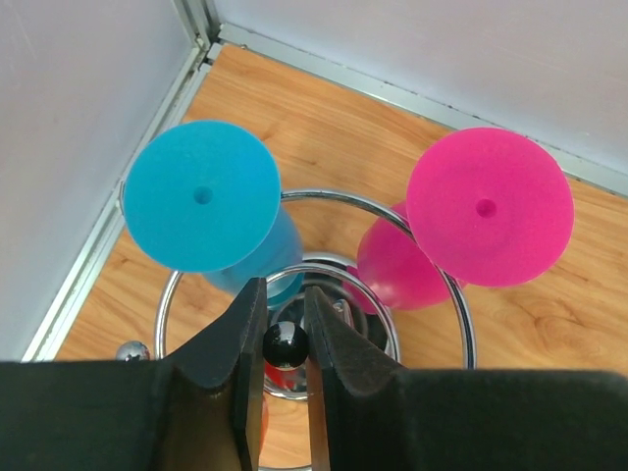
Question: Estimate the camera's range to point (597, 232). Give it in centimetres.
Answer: 43.9

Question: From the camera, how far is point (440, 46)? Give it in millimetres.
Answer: 404

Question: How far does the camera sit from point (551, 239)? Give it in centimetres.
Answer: 18.7

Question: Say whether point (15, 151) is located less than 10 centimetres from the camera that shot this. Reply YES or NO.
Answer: NO

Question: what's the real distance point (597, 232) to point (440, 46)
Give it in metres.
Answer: 0.242

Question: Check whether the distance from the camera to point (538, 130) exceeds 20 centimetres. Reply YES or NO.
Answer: YES

